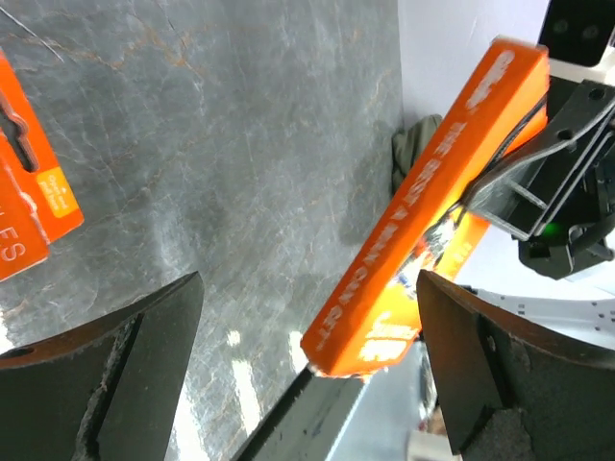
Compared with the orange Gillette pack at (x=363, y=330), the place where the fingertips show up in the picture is higher.
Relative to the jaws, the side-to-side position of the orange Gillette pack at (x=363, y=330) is 0.03 m to the right.
